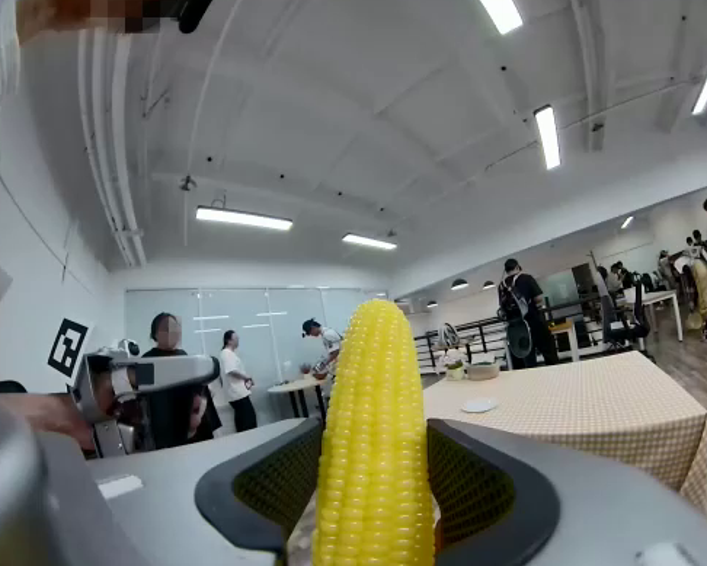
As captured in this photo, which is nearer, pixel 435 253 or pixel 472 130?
pixel 472 130

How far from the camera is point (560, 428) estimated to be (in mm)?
373

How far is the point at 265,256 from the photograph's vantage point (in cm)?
387.5

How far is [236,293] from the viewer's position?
335.0 cm

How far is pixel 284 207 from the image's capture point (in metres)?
3.657

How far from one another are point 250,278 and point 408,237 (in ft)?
12.044

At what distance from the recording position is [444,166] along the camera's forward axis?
11.302 ft

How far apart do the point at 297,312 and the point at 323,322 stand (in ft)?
1.789

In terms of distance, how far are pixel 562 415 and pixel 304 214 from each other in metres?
4.183

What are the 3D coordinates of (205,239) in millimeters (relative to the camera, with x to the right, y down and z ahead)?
(-2426, -754, 3322)

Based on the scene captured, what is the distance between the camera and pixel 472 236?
4128 millimetres

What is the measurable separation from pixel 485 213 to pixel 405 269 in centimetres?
228.1

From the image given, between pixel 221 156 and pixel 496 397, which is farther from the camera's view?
pixel 221 156

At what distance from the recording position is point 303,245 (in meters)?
4.391

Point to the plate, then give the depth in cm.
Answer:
[477, 405], 74.1 cm

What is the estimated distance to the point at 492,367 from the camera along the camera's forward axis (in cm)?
105.8

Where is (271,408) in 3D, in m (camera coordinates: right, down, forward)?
(-1.283, 1.861, 2.951)

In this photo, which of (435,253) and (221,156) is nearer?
(221,156)

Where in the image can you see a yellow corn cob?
(376, 454)
